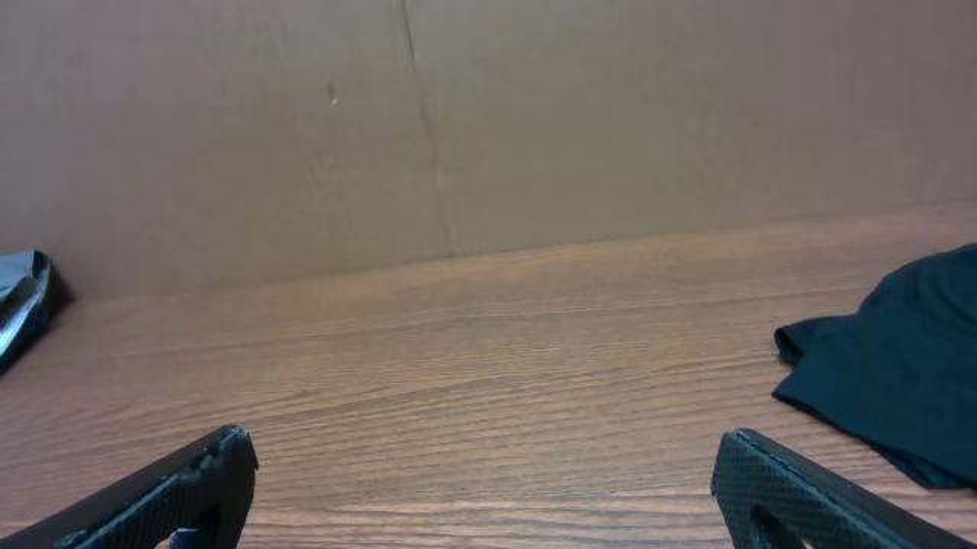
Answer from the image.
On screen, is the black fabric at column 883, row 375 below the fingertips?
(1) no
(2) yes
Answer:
1
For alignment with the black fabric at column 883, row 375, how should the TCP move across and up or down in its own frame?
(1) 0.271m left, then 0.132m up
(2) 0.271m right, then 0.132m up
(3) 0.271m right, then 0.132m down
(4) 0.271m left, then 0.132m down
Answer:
3
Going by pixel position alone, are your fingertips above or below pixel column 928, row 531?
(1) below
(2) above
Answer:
2
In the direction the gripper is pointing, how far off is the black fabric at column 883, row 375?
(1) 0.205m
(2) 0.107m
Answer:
1
